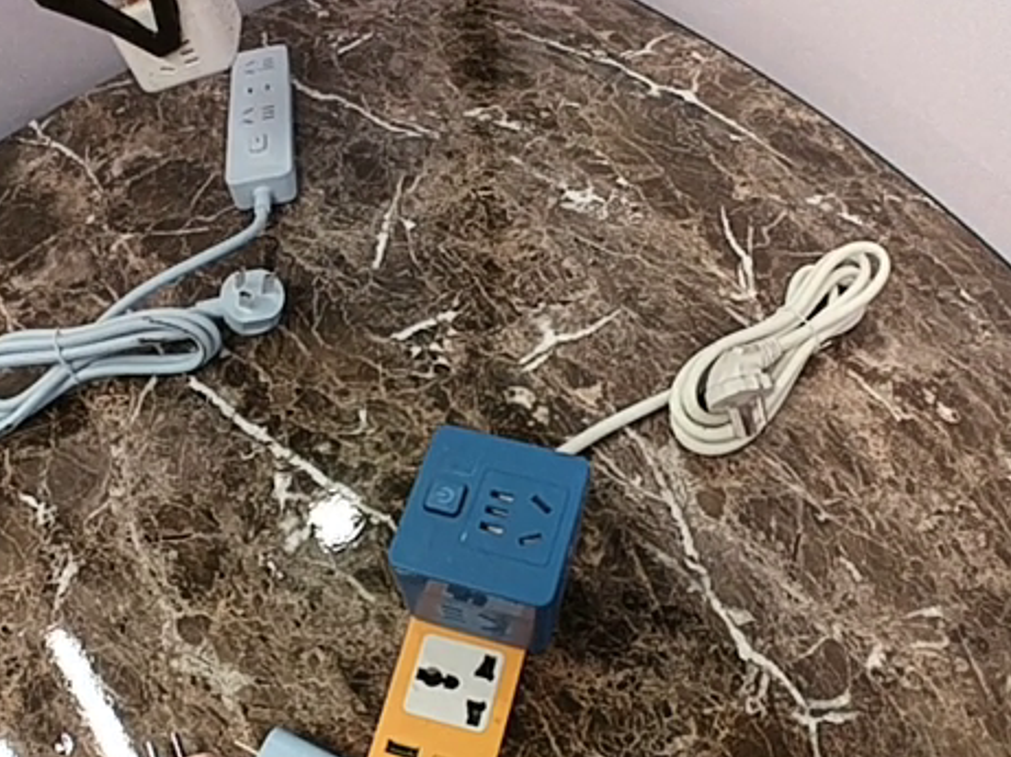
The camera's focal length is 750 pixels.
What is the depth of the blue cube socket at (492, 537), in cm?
26.0
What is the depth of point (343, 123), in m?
0.502
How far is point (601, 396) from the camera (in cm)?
38.6
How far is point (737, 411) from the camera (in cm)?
34.7
